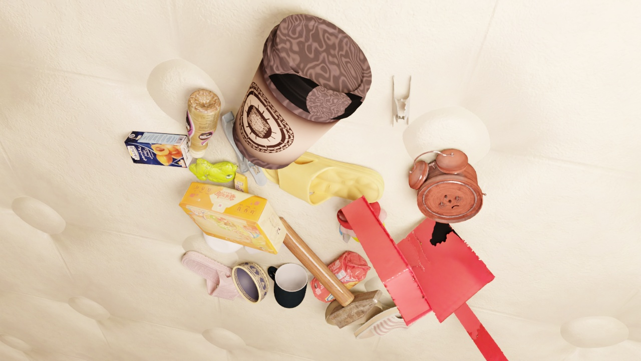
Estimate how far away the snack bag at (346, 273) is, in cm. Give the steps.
Opposite edges: (315, 297), (363, 257)
Physical span ~ 15.3 cm
Span in pixels = sqrt((363 - 315)**2 + (297 - 257)**2) = 62 px
Focal length ~ 460 px
Distance from the camera = focal length * physical span / span in pixels = 460 * 15.3 / 62 = 113.5 cm
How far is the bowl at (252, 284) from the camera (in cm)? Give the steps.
Opposite edges: (251, 261), (251, 302)
Physical span ~ 10.7 cm
Span in pixels = 302 - 261 = 41 px
Distance from the camera = focal length * physical span / span in pixels = 460 * 10.7 / 41 = 120.0 cm
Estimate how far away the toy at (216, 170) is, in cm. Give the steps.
Opposite edges: (188, 168), (235, 173)
Physical span ~ 10.1 cm
Span in pixels = sqrt((235 - 188)**2 + (173 - 168)**2) = 47 px
Distance from the camera = focal length * physical span / span in pixels = 460 * 10.1 / 47 = 98.9 cm
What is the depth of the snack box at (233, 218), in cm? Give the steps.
Opposite edges: (180, 200), (286, 231)
Physical span ~ 24.1 cm
Span in pixels = sqrt((286 - 180)**2 + (231 - 200)**2) = 110 px
Distance from the camera = focal length * physical span / span in pixels = 460 * 24.1 / 110 = 100.8 cm
